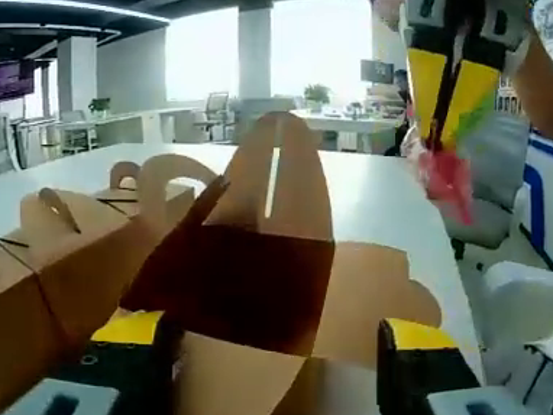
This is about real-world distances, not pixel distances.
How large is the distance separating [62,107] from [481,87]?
6.193m

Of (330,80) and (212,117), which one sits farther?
(212,117)

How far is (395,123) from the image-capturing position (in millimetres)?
2242

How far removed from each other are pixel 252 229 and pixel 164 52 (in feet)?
18.208

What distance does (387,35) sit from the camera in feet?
11.857

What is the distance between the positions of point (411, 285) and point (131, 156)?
93.2 centimetres

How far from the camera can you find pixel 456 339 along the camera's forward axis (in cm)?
20.3

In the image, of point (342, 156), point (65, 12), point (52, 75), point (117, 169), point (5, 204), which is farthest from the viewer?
point (52, 75)

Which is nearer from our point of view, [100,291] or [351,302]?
[351,302]

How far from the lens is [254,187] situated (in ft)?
0.669

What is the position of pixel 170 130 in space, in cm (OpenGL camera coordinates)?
(-170.8, 121.1, -458.2)

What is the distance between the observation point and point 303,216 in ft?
0.653

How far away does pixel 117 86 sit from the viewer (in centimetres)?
500.5

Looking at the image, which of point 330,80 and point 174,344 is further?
point 330,80

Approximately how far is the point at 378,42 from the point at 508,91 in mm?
2143

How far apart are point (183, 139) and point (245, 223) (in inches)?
197.26

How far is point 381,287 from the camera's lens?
14.5 cm

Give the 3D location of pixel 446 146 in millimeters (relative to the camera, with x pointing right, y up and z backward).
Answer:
(72, 24, -113)

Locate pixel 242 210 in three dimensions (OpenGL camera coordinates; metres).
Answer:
(-0.022, -0.002, -0.201)

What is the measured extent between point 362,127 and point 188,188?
6.968 ft

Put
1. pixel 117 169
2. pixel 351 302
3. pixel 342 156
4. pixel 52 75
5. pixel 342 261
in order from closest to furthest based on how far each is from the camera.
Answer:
pixel 351 302, pixel 342 261, pixel 117 169, pixel 342 156, pixel 52 75

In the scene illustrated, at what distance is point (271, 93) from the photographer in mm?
4390

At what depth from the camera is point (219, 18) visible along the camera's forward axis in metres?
4.256
